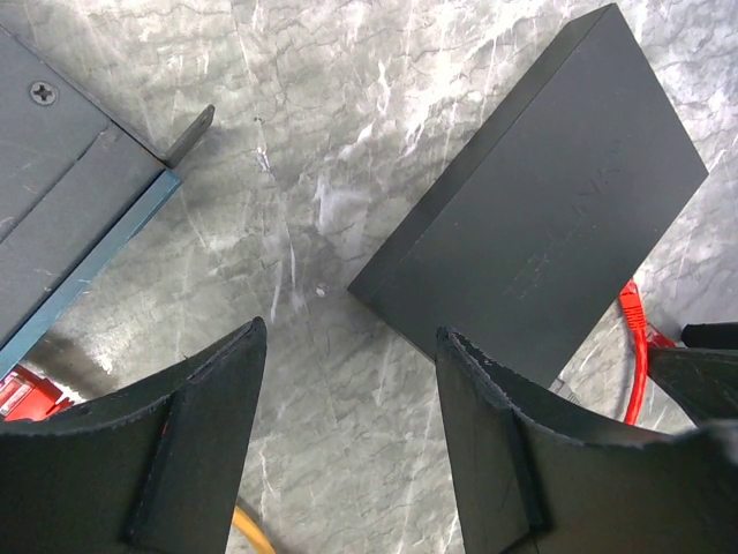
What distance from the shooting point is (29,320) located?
0.115 m

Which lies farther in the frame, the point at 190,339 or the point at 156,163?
the point at 190,339

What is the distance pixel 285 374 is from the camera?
0.613ft

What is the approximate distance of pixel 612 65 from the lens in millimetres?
186

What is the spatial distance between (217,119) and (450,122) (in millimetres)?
95

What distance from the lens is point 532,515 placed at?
0.064 m

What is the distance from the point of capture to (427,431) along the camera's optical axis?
0.218m

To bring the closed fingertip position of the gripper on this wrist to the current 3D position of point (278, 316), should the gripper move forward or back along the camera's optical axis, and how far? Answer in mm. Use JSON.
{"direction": "forward", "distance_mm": 32}

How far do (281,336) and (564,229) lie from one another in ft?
0.418

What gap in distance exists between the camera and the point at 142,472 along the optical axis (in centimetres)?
7.1

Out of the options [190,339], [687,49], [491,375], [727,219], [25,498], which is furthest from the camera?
[727,219]

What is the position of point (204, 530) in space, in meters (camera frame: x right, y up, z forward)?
(-0.036, -0.055, 0.098)

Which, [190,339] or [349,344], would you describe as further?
[349,344]

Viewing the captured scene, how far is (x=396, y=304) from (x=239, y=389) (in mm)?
70

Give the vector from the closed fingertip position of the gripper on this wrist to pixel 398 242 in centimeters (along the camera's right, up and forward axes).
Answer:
(1.8, 3.2, 3.1)

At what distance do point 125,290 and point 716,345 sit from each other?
11.88 inches

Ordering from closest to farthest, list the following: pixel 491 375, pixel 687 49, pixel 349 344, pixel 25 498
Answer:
pixel 25 498 < pixel 491 375 < pixel 349 344 < pixel 687 49

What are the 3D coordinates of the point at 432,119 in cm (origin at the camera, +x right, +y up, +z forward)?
(2.8, 6.8, 19.0)

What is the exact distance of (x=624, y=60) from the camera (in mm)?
188

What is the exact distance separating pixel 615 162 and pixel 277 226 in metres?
0.148

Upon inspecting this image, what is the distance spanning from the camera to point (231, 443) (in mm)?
115

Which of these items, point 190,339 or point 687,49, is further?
point 687,49

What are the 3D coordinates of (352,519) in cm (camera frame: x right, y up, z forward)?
(-0.7, -11.3, 21.2)

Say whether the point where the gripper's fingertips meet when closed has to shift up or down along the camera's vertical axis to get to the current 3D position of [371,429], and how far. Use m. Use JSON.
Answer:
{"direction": "down", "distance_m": 0.051}

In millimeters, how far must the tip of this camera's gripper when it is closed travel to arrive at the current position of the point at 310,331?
42

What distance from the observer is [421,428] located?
0.216m
